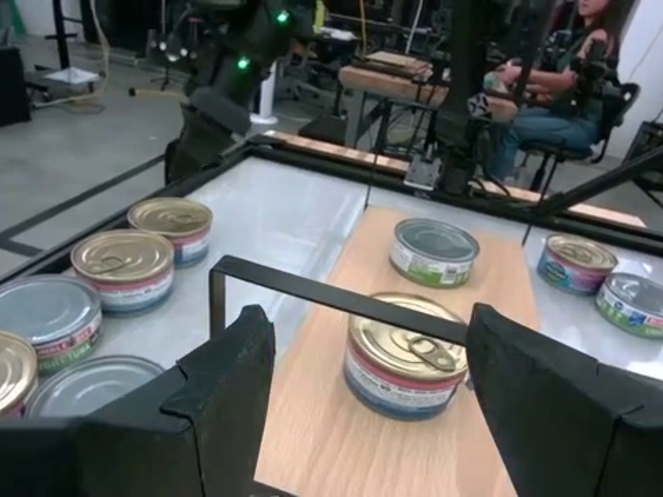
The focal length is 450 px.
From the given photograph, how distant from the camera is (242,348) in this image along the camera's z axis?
8.1cm

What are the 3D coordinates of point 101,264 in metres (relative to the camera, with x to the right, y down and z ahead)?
(-0.210, 0.015, 0.404)

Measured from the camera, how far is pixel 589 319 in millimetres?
534

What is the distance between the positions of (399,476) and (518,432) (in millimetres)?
203

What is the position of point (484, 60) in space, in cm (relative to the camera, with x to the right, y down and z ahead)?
(22.0, -27.3, 64.7)

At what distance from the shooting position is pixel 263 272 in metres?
0.169

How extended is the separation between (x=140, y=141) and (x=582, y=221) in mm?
3652

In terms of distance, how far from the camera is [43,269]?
0.426 meters

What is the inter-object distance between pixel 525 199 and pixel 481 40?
31.7 centimetres

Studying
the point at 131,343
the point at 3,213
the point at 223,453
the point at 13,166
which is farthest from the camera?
the point at 13,166

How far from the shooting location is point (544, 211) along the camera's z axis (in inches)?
30.37

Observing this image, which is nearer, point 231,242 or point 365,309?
point 365,309

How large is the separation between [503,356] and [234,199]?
2.051 feet

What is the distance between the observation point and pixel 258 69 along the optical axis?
45.0cm

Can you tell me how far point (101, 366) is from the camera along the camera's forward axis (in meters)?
0.314

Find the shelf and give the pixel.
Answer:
(442,297)

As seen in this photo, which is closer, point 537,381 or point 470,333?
point 537,381

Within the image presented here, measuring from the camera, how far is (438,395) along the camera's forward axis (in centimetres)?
28.7
